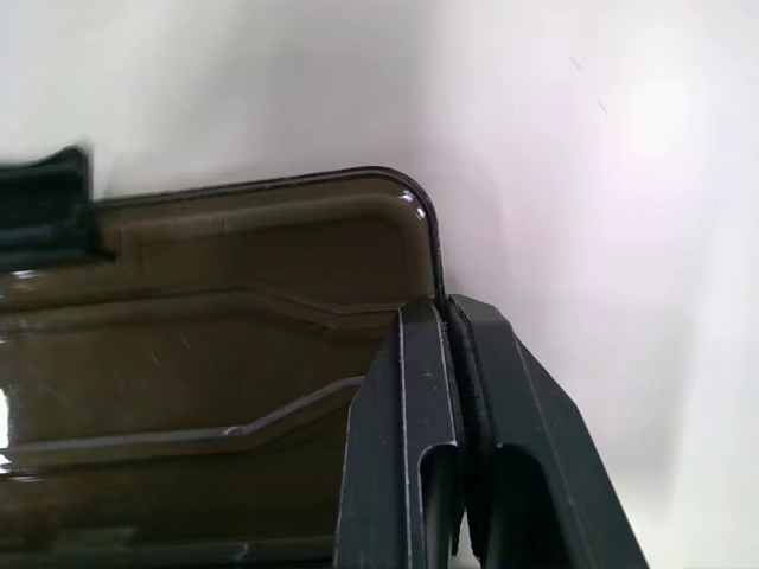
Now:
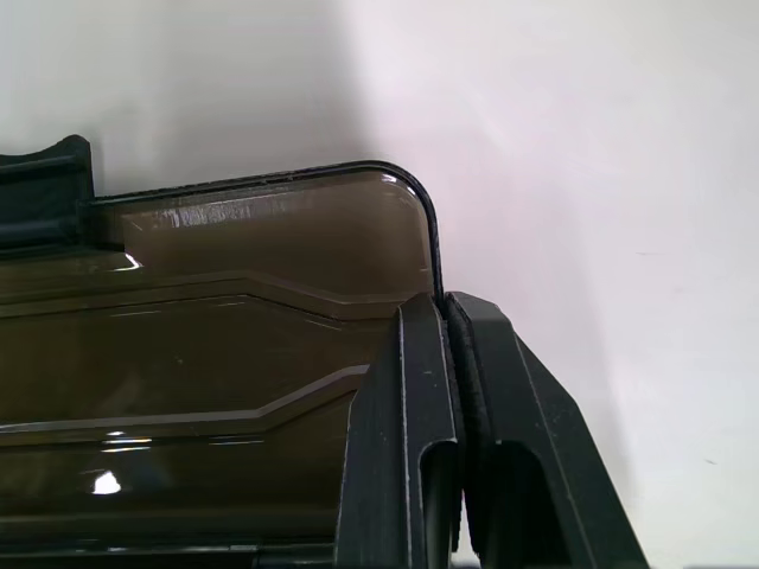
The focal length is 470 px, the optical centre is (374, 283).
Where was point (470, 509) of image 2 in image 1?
on the gripper
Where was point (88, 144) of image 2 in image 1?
moved
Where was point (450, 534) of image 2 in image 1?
on the gripper
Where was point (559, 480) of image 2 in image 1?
on the gripper
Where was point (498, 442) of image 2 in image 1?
on the gripper
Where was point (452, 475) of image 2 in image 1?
on the gripper
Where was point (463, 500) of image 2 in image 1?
on the gripper
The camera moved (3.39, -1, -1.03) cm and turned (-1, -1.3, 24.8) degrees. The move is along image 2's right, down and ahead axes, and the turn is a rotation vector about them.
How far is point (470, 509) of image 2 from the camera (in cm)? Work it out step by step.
In image 1: it moves with the camera, so can't triangulate
Depth ≈ 6.5 cm
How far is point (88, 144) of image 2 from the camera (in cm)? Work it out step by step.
In image 1: it moved, so can't triangulate
Depth ≈ 11.0 cm
